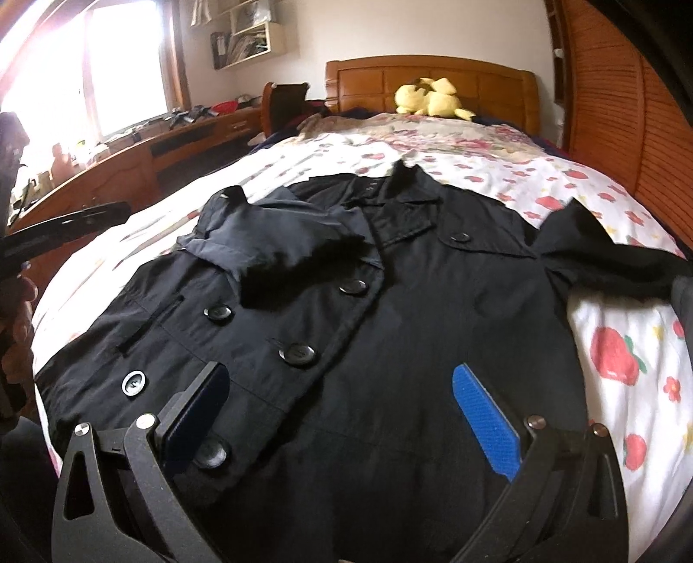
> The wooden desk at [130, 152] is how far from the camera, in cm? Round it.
approximately 78 cm
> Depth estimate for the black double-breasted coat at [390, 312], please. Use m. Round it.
approximately 0.21 m
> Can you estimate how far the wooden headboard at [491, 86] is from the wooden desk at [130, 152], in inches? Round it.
approximately 78 in
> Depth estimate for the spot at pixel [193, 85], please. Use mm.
approximately 1386 mm
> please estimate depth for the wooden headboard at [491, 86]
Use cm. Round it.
approximately 106 cm
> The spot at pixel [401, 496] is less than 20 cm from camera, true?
yes
